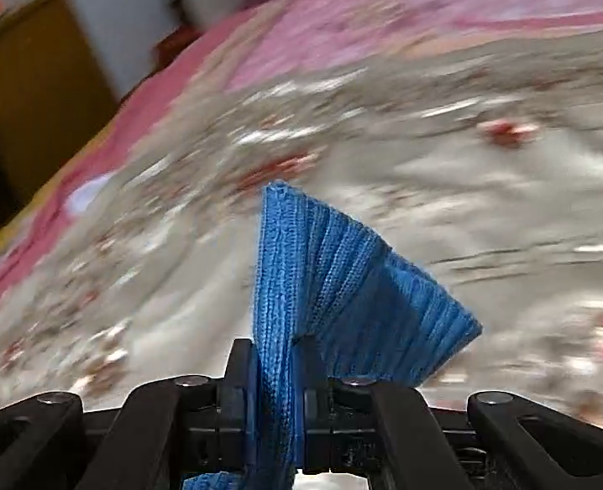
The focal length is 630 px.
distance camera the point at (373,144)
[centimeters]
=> About 65.0 centimeters
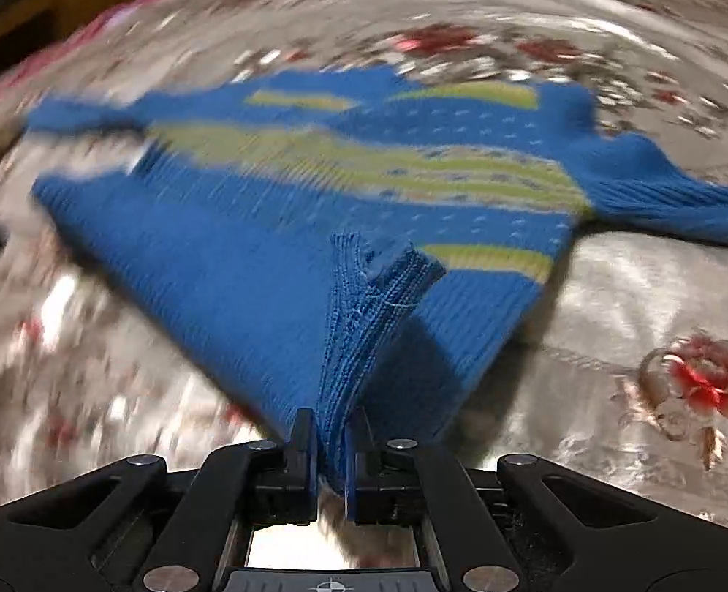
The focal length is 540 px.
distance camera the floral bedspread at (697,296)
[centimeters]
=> About 27.0 centimeters
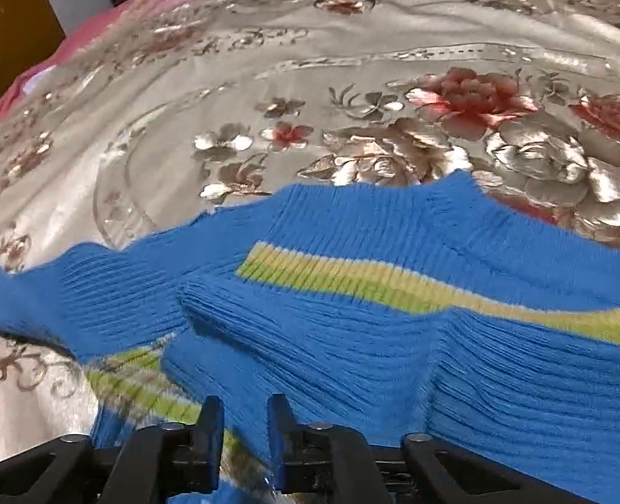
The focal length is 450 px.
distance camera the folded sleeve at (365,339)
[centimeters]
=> About 19.0 centimeters
